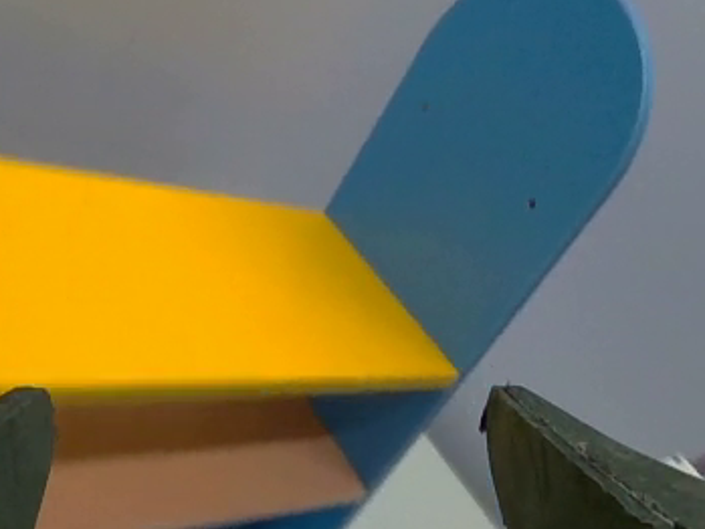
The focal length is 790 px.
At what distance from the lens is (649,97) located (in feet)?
1.644

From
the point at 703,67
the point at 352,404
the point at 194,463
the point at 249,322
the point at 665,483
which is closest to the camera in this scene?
the point at 665,483

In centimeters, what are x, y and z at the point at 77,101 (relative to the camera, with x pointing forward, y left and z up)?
(64.7, 22.7, 13.4)

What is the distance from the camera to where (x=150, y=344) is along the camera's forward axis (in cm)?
40.9

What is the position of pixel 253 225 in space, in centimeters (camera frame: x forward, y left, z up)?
(59.2, 7.5, 2.9)

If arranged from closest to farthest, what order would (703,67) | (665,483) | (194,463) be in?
(665,483), (194,463), (703,67)

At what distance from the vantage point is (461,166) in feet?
1.926

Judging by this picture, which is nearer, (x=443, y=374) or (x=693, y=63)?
(x=443, y=374)

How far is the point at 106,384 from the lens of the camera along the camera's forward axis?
1.208ft

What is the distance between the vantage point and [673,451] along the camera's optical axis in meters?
0.838

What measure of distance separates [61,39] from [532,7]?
34.9 cm

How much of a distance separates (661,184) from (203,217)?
536 millimetres

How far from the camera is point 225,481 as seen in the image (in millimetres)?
543

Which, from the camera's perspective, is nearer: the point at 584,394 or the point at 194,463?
the point at 194,463

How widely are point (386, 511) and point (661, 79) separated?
548 millimetres

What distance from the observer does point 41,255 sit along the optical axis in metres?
0.421

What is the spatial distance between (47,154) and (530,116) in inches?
15.57

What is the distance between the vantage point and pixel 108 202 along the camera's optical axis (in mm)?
506

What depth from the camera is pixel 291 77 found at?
29.58 inches

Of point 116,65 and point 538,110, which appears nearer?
point 538,110

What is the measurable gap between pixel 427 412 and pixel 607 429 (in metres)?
0.383

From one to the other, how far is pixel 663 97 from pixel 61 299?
704 millimetres

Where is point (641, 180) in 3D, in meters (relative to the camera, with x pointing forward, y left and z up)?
(0.887, -0.312, 0.090)
